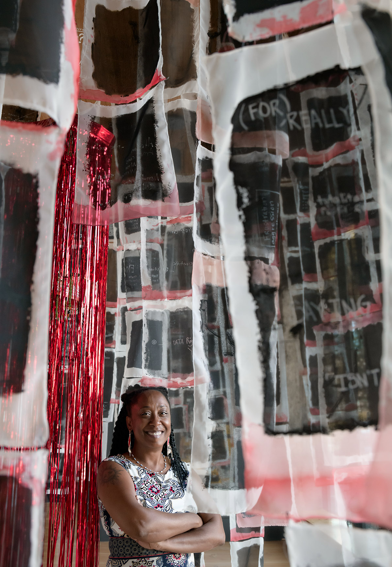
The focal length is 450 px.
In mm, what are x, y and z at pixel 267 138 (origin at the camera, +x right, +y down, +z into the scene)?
(114, -233, 716)

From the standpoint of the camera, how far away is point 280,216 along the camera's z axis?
0.70m

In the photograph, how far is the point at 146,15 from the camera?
0.95 m

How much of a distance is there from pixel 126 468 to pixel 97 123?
90cm

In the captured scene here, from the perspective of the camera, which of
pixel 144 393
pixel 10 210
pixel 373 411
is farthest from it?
pixel 144 393

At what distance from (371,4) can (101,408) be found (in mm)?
1045

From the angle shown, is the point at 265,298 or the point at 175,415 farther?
the point at 175,415

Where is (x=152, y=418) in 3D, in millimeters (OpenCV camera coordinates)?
(-133, 410, 1354)

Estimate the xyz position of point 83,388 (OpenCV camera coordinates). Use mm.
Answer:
(-291, 272, 1155)

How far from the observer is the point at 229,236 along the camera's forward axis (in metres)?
0.71

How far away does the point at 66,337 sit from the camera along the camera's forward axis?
3.89 ft

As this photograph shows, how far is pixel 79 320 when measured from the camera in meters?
1.14

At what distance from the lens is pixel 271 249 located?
27.3 inches

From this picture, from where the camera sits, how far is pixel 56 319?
1.09 meters

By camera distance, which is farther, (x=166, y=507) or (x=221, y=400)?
(x=166, y=507)

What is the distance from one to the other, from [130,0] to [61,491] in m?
1.16

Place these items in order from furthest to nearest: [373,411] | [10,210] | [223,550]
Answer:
[223,550], [10,210], [373,411]

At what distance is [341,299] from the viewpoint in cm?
65

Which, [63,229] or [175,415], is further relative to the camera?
[175,415]

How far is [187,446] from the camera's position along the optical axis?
137cm

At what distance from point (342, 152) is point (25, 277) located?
535 mm

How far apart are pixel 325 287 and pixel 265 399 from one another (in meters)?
0.19

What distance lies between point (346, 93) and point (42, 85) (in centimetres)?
49
